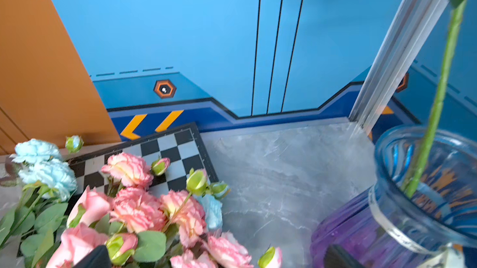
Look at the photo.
### To grab the pink bloom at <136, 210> from the side while staying clear of the vase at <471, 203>, approach from its left or right side, camera's view?
left

### Zoomed in at the top of this image and scrolling down, which of the pink bloom or the pink rose at <127, 167> comes into view first?
the pink rose

### As a shutter curtain closes across the frame starting from the right, which is hidden last, the pink bloom or the vase?
the pink bloom

### Suppose the picture is drawn on a screen starting at its top row. Which shows up first, the pink bloom or the pink rose at <127, 167>?
the pink rose

### Seen through the back of a slide of this image, which side holds the pink rose at <127, 167>, right or left?
right

